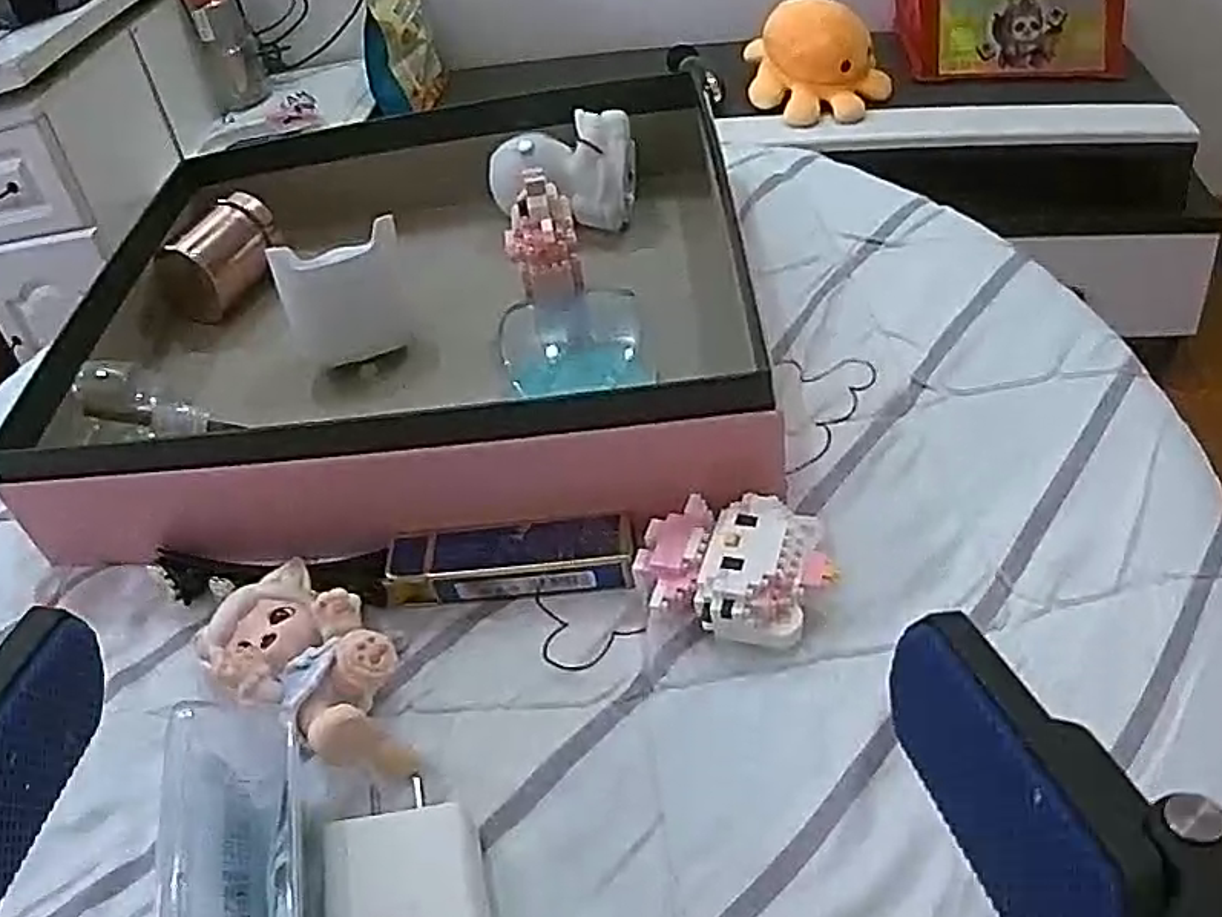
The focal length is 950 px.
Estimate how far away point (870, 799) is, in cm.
20.7
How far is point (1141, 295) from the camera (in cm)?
109.1
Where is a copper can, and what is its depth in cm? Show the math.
Location: (204, 275)
Edges: (172, 305), (267, 209)
Size in the image = sqrt((267 - 172)^2 + (305 - 209)^2) = 135 px
True size ≈ 6.7 cm
Distance = focal length * true size / size in the image = 950 * 6.7 / 135 = 47.1 cm
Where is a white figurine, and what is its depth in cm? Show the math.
Location: (597, 170)
Edges: (488, 170), (633, 170)
Size in the image = 633 - 488 = 145 px
True size ≈ 6.7 cm
Distance = focal length * true size / size in the image = 950 * 6.7 / 145 = 43.9 cm
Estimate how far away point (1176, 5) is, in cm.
116.4
